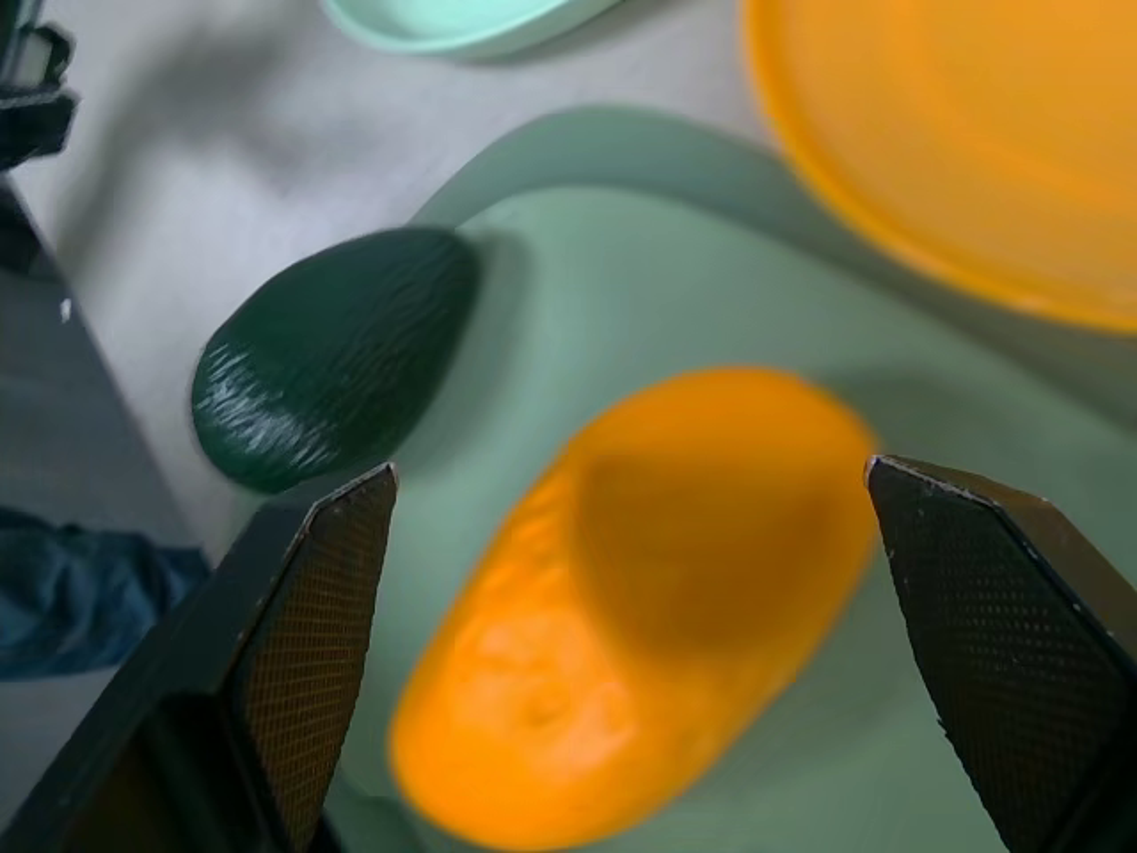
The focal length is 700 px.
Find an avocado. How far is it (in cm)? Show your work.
Position in the image: (317, 377)
Endpoints: (193, 405), (468, 316)
Size in pixels = √((468 − 193)² + (405 − 316)²) = 289 px
Physical size ≈ 7.6 cm
Depth = focal length × physical size / size in pixels = 700 × 7.6 / 289 = 18.4 cm
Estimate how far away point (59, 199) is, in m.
0.354
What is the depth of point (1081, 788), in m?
0.060
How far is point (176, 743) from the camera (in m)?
0.056
